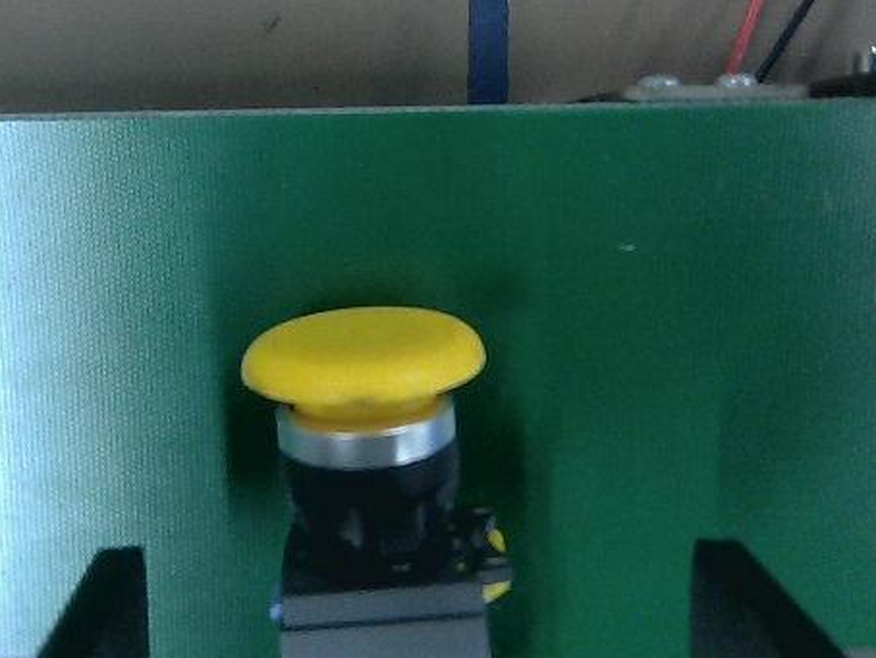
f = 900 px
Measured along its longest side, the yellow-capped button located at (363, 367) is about 4.1 centimeters.
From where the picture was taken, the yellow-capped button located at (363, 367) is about 14.5 centimeters away.
